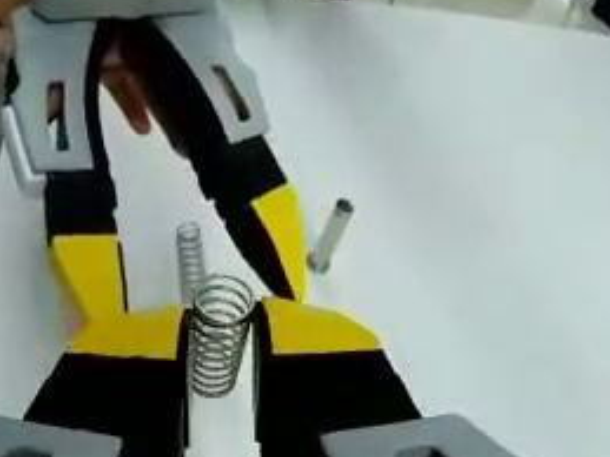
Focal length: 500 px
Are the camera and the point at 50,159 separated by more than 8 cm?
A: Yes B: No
A

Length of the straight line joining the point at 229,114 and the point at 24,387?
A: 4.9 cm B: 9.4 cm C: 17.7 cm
C

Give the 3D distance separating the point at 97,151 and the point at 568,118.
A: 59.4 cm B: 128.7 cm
A

